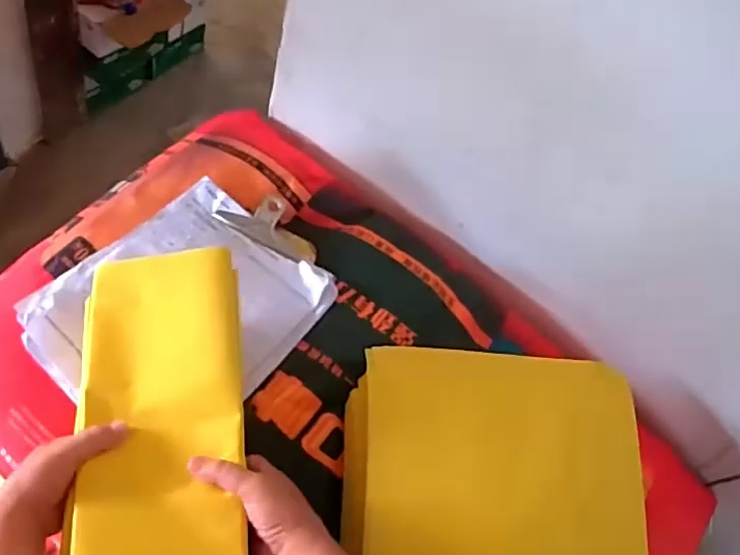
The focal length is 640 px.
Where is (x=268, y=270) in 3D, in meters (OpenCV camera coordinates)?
(-0.119, -0.008, 0.742)

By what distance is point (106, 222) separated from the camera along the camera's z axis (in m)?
0.727

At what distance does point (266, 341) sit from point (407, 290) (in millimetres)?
187

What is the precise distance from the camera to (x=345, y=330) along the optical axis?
0.733m

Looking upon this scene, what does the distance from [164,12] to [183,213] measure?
3.561 ft

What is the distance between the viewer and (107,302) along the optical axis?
0.569 m

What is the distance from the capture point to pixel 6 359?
1.983 feet

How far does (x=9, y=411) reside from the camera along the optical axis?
58.6 cm

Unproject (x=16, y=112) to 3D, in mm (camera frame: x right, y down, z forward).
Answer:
(-929, -449, 1481)

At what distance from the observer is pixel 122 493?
18.37 inches

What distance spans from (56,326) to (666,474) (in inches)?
31.81

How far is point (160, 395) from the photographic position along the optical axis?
0.536m

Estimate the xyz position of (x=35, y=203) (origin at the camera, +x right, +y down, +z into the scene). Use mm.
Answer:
(-884, -199, 1533)

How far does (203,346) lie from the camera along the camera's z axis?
1.838 ft

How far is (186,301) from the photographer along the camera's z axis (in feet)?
1.880
